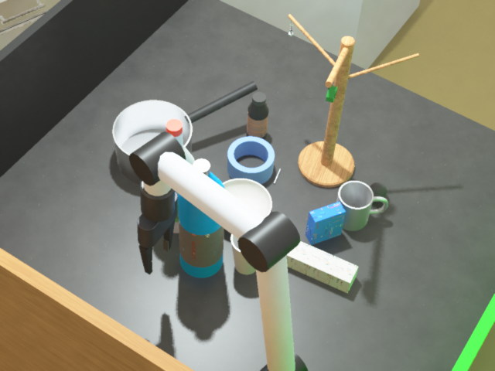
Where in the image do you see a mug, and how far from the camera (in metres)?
[358,199], 1.914 metres

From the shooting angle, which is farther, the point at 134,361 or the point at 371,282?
the point at 371,282

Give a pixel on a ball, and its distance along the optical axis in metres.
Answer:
(379, 189), 1.914 metres

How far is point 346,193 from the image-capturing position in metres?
1.90

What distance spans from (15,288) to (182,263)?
0.62 metres

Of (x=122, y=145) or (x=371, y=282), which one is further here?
(x=122, y=145)

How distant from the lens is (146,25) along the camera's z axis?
85.80 inches

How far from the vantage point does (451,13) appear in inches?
135.38

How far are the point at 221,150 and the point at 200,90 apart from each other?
0.19 metres

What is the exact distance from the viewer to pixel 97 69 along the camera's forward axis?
2080 millimetres

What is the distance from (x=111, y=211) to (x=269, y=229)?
28.20 inches

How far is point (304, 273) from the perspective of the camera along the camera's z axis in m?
1.82

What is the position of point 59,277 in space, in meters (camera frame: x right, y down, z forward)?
(-0.378, 0.186, 1.794)

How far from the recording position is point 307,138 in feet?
6.70

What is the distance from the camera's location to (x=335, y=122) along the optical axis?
6.100 feet

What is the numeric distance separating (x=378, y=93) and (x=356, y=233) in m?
0.41

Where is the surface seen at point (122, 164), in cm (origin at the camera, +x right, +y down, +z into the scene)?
(-26.9, -4.6, 192.3)

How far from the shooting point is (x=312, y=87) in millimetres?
2139

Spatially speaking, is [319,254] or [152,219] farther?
[319,254]
